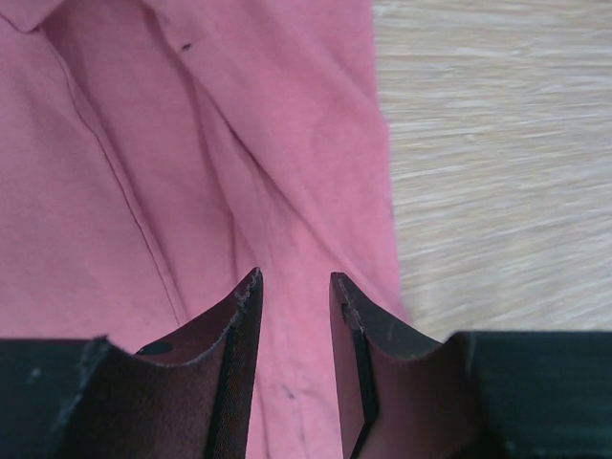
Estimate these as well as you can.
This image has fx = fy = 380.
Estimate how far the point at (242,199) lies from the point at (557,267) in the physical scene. 28.9 cm
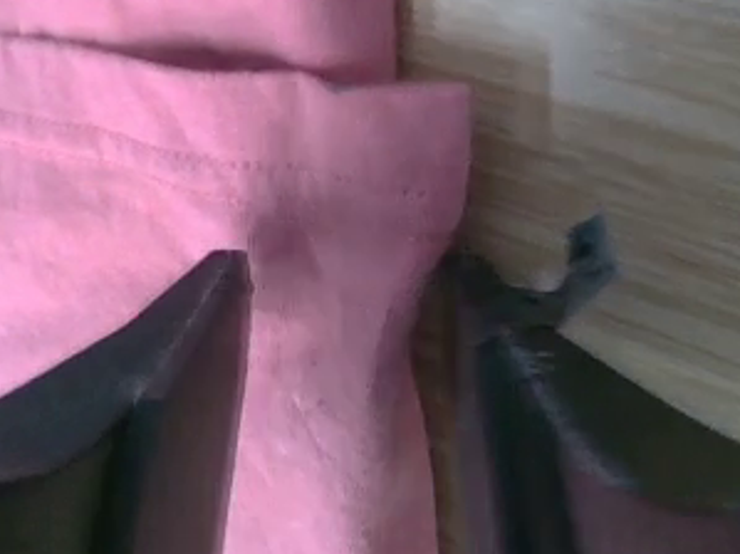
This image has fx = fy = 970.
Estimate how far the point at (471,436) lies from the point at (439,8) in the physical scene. 5.9 cm
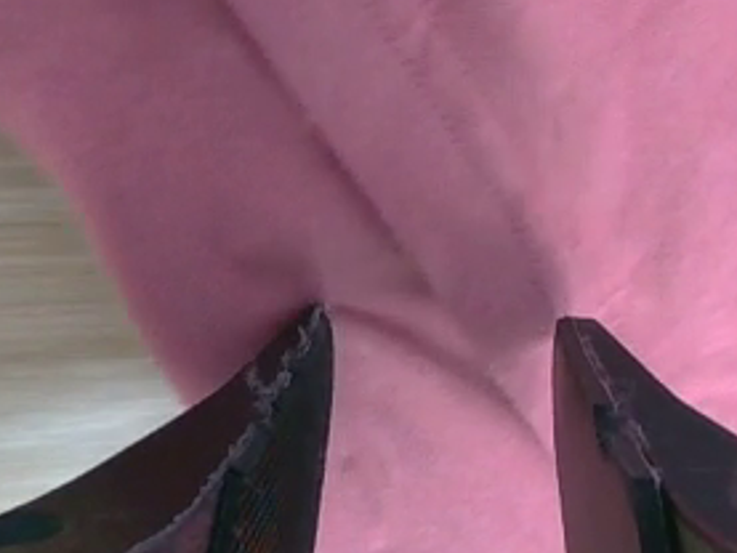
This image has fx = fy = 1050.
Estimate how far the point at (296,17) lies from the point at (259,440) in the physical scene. 5.9 cm
